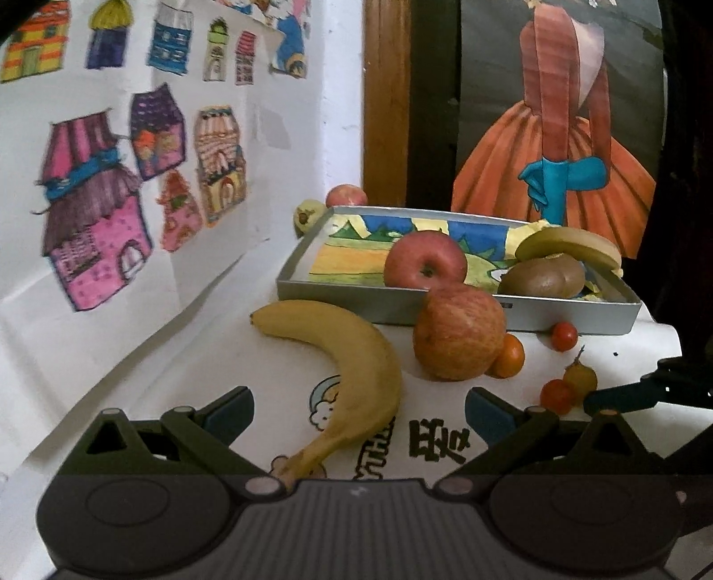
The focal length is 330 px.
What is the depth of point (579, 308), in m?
0.243
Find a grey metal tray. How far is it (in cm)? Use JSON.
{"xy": [379, 304], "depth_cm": 26.6}
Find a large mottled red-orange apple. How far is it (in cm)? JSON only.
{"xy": [459, 331], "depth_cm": 18.8}
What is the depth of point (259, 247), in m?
0.366
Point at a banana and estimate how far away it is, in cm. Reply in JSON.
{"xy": [588, 246], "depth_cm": 28.3}
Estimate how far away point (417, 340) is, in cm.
21.4
